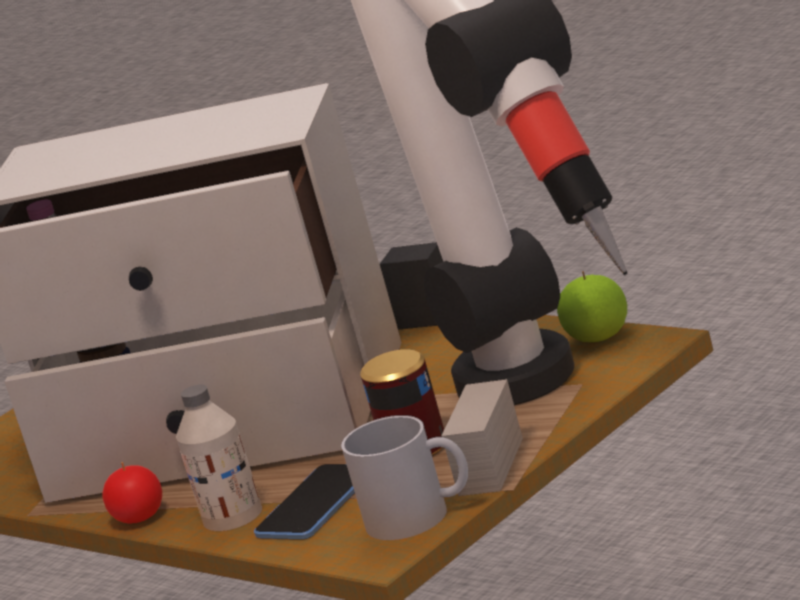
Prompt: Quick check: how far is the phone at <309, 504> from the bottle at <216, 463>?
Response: about 11 centimetres

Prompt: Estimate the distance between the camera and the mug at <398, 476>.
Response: about 311 centimetres

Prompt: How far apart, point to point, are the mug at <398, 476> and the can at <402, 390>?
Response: about 18 centimetres

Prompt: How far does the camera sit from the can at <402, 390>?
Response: about 326 centimetres

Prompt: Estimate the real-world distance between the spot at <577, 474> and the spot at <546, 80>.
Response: about 152 centimetres

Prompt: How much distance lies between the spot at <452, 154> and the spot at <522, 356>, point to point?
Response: about 25 centimetres

